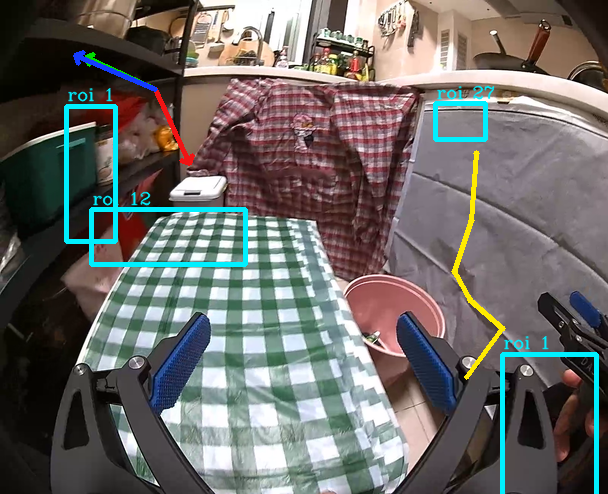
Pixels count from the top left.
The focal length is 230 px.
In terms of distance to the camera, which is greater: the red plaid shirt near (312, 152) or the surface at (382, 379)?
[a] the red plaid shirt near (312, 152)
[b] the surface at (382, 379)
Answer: a
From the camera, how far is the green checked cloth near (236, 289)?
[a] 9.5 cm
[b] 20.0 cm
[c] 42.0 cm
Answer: c
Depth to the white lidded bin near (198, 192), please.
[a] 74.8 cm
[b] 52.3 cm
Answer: a
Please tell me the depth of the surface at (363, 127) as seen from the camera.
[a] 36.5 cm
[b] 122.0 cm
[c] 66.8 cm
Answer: c
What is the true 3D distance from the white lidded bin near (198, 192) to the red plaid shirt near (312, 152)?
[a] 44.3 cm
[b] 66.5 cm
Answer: a
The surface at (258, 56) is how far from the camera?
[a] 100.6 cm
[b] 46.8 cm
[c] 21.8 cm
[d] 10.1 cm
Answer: a
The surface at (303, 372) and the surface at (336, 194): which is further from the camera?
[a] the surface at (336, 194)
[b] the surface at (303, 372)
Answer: a
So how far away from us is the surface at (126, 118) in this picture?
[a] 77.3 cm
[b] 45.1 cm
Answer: b
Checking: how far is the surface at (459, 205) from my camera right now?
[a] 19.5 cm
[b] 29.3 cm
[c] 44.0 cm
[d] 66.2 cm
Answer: c
